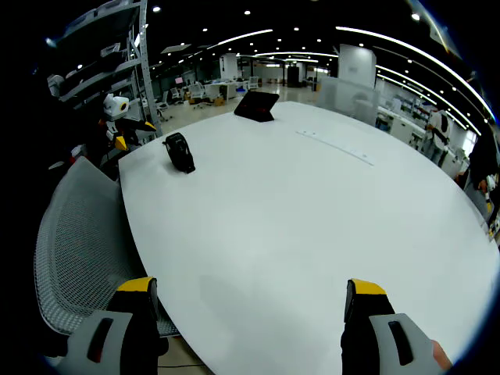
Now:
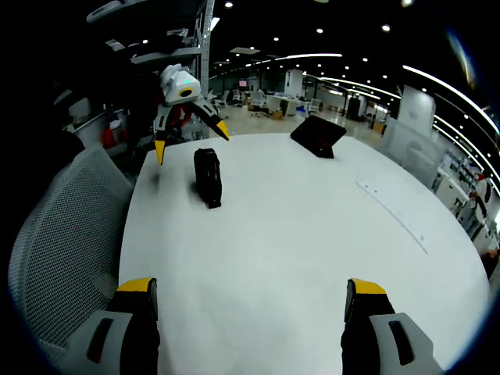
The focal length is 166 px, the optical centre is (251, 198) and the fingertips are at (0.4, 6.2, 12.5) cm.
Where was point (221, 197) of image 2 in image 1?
[193, 164]
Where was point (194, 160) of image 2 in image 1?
[166, 145]
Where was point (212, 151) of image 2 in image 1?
[179, 134]
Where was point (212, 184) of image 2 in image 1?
[184, 156]
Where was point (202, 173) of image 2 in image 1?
[175, 151]
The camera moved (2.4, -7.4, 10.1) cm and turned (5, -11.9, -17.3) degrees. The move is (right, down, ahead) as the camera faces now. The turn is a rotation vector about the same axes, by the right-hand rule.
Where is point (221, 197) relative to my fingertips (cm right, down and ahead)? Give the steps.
Same point in image 1: (193, 164)
Lens distortion: too large to triangulate
Depth ~ 31.5 cm
Right of the camera ~ -5.8 cm
Down from the camera ~ -0.3 cm
Offset = (right, down, depth) - fingertips = (-5.8, -0.3, 31.5) - (0.4, 6.2, 12.5) = (-6.2, -6.5, 19.0) cm
Between the fingers? no
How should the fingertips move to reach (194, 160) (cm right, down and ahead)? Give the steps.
Same point in image 1: (166, 145)
Lens distortion: too large to triangulate
Depth ~ 31.8 cm
Right of the camera ~ -11.5 cm
Down from the camera ~ -7.8 cm
Offset = (right, down, depth) - fingertips = (-11.5, -7.8, 31.8) - (0.4, 6.2, 12.5) = (-11.9, -14.0, 19.3) cm
Between the fingers? no
